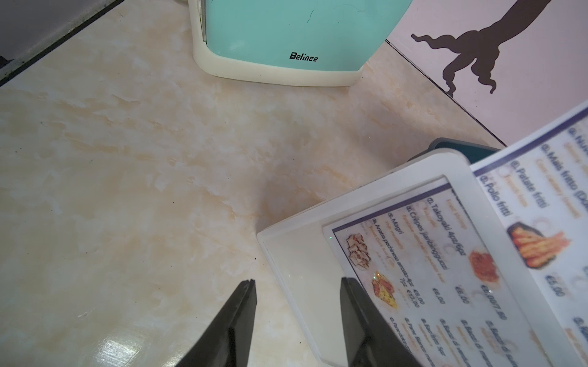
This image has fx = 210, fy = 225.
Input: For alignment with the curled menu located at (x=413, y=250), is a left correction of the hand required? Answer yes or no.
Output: No.
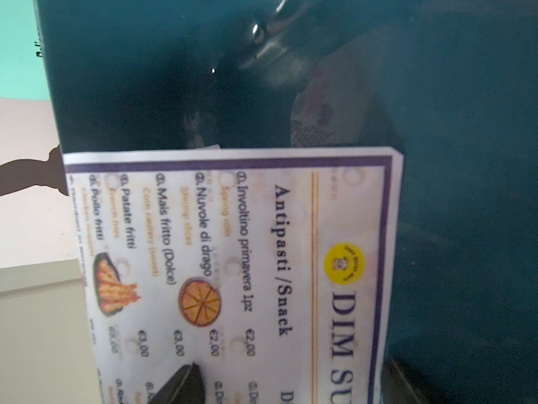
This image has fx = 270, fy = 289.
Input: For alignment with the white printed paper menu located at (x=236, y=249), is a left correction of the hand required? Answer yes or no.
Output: Yes.
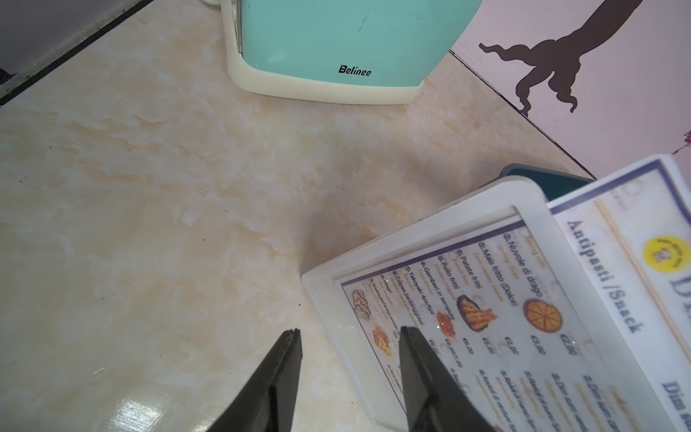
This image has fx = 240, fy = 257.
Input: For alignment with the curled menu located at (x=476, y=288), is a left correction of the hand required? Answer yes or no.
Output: No.
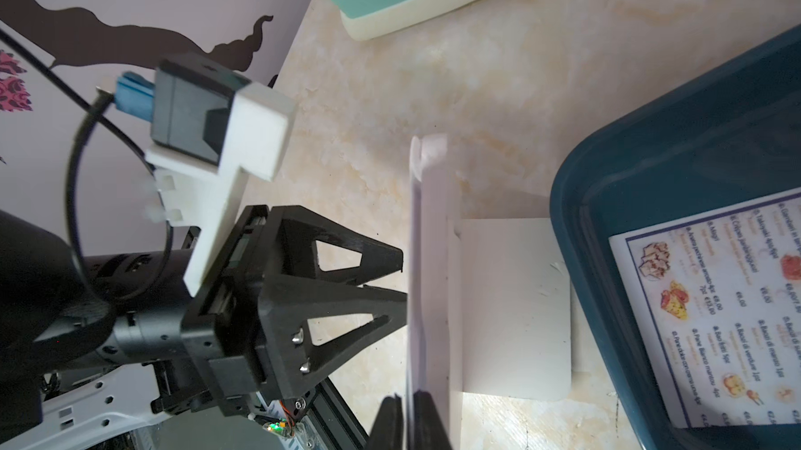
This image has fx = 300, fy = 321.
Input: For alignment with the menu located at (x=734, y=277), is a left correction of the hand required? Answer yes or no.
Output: No.
